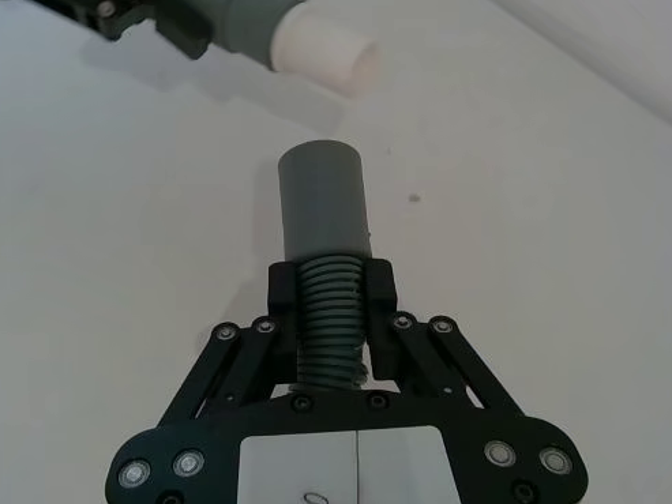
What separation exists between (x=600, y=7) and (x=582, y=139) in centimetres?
9.2

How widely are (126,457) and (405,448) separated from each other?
0.06 meters

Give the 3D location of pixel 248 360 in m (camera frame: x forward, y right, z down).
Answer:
(0.141, -0.023, 0.028)

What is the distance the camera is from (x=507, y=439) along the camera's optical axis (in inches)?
4.45

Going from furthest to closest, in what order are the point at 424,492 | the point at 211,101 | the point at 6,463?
the point at 211,101 → the point at 6,463 → the point at 424,492

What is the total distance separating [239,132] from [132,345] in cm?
12.0

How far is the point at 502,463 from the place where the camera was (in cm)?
10.8

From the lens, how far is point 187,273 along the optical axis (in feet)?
0.79

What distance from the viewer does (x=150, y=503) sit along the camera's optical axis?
9.7 cm

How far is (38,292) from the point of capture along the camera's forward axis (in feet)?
0.76

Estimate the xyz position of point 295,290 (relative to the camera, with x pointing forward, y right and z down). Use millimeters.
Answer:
(162, -12, 12)

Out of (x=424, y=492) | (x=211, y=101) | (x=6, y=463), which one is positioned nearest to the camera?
(x=424, y=492)

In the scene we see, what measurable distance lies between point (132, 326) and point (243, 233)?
6.5 cm

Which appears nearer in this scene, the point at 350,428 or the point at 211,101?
the point at 350,428

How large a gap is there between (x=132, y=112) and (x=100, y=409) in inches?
5.93

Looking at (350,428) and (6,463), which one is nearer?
(350,428)

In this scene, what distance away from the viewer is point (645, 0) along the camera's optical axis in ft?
1.01

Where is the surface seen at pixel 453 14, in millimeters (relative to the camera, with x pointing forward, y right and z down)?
(329, 73, -149)

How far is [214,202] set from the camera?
25.8cm

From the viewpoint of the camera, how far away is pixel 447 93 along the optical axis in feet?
1.00

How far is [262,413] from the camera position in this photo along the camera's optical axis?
0.384ft

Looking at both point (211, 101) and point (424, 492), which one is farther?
point (211, 101)

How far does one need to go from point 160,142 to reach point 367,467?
0.697 feet
